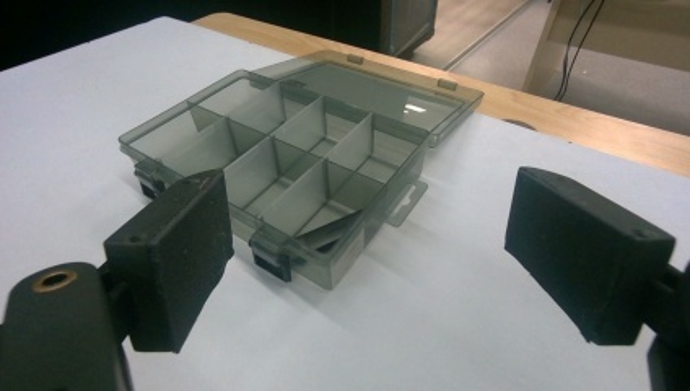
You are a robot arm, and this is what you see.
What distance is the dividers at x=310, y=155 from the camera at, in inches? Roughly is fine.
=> 10
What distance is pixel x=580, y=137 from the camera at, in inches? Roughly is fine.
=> 14
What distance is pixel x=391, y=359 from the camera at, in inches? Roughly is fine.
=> 7
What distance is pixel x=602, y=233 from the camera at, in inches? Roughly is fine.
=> 3
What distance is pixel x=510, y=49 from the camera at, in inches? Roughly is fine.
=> 78
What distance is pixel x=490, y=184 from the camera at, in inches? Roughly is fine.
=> 11
